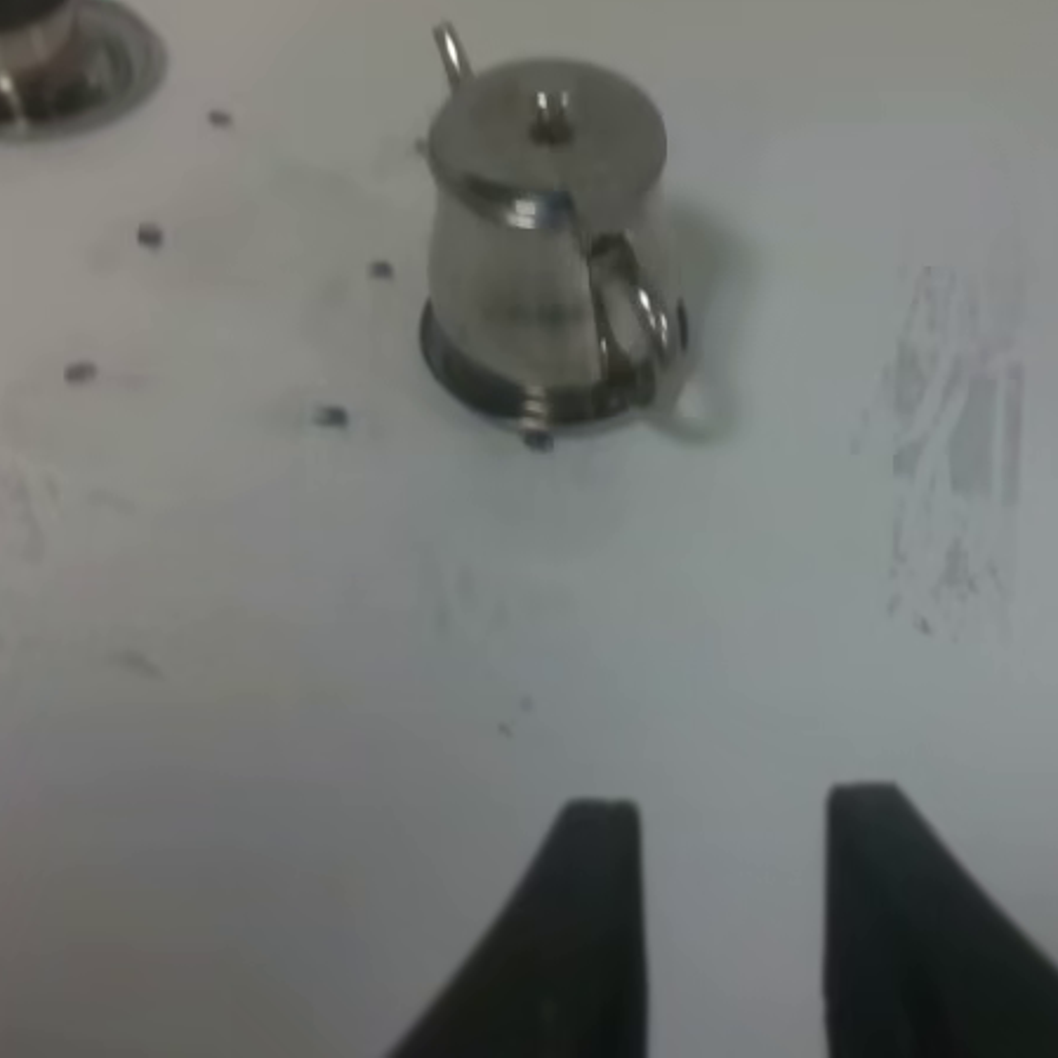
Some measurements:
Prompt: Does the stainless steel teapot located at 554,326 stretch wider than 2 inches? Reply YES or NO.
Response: YES.

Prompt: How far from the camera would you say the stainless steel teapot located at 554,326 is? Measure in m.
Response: 0.449 meters.

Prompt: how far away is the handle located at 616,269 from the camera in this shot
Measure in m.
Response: 0.434 meters.

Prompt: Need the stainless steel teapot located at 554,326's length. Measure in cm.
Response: 11.5 centimeters.

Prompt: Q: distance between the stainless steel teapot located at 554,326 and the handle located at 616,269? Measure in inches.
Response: 1.1 inches.

